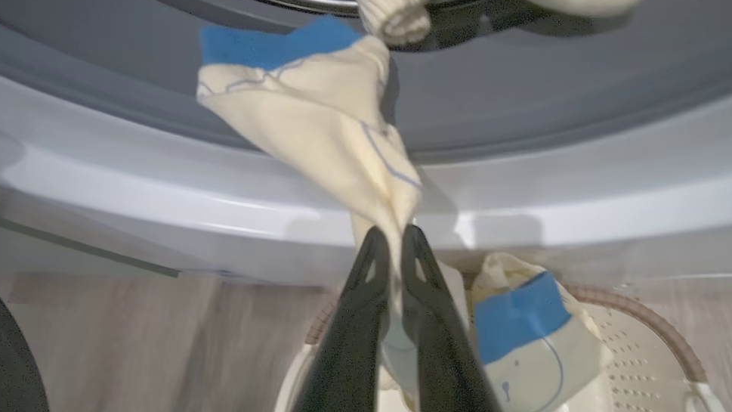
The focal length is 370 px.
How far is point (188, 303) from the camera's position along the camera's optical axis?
56.2 cm

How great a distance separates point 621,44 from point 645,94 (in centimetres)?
1.8

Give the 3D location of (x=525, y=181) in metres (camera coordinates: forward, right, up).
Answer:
(0.175, 0.078, 0.011)

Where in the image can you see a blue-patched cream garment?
[310,120]

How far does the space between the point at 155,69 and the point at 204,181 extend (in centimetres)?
7.3

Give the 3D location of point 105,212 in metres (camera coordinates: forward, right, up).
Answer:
(0.229, -0.153, -0.003)

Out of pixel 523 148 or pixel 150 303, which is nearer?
pixel 523 148

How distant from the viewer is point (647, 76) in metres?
0.100

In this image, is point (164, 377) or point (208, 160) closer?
point (208, 160)

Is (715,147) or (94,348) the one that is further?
(94,348)

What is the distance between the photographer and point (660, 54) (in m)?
0.095

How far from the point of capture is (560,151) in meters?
0.145

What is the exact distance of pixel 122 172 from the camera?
215mm

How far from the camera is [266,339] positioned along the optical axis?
19.94 inches

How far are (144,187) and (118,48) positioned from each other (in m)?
0.089

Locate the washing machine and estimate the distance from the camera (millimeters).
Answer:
(597, 205), 178 millimeters

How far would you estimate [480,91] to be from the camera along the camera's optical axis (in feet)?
0.459

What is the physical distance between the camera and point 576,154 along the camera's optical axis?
0.145m

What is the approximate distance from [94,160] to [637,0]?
0.836 ft
